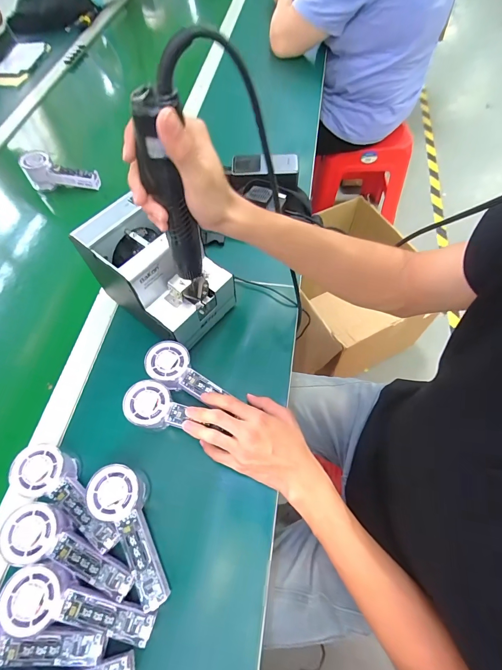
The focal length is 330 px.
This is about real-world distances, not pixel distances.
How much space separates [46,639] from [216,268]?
0.452m

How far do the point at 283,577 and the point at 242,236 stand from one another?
0.502m

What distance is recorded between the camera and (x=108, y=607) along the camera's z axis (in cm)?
33.5

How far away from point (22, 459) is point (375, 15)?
1.243 meters

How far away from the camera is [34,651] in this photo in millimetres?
316

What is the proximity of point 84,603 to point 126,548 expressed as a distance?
0.059 m

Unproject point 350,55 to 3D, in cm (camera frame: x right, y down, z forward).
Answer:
(29.3, -82.5, 98.6)

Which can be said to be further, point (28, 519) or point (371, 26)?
point (371, 26)

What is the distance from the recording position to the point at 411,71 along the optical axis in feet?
3.359

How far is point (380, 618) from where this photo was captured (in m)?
0.336

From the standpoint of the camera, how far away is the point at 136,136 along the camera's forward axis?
0.839 feet

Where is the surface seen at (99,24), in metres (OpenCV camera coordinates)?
(-0.569, -1.165, 1.245)

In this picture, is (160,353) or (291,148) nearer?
(160,353)

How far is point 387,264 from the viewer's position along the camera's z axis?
0.378 m

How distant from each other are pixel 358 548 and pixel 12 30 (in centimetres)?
188.9

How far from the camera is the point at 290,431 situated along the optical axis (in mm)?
417

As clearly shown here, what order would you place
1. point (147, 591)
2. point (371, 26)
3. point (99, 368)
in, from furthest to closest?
point (371, 26)
point (99, 368)
point (147, 591)

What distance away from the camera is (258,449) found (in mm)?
393

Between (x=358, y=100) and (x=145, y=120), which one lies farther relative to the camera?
(x=358, y=100)

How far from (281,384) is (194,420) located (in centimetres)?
14.2

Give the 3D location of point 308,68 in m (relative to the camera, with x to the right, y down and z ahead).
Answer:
(0.178, -0.819, 1.024)

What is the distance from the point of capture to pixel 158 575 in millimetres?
350

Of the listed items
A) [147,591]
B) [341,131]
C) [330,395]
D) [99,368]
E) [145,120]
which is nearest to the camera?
[145,120]
